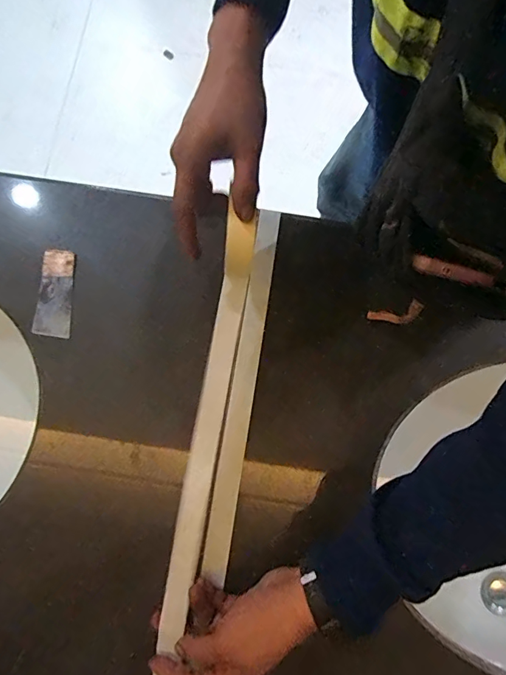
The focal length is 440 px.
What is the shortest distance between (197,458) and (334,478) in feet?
0.463

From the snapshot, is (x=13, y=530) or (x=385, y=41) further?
(x=13, y=530)

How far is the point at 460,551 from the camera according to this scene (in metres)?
0.309

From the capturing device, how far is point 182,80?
167.1 cm

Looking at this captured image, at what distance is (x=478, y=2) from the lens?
0.300 metres

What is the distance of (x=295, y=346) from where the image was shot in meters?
0.480

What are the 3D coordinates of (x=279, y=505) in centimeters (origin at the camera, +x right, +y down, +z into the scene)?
(2.7, 17.2, 44.7)

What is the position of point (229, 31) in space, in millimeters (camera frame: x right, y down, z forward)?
(-18, -235, 338)

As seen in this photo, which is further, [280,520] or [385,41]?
[280,520]

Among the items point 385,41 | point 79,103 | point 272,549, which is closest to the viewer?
point 385,41

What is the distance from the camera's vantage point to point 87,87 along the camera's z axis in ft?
4.885

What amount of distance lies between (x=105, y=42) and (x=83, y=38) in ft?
0.256

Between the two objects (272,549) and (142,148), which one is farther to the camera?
(142,148)

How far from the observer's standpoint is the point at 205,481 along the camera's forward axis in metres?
0.428

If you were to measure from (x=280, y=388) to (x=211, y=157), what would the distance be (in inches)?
9.49

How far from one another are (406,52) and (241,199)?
0.156 metres

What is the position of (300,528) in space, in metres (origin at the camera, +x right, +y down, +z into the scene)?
(0.048, 0.191, 0.439)

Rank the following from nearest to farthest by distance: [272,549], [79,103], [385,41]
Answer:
[385,41] < [272,549] < [79,103]

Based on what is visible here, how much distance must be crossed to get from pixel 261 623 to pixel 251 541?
88 mm

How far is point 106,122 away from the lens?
150.5 cm

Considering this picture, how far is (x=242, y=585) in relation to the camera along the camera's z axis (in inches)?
16.75

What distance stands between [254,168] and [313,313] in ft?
0.581

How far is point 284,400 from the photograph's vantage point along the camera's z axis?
1.549 feet
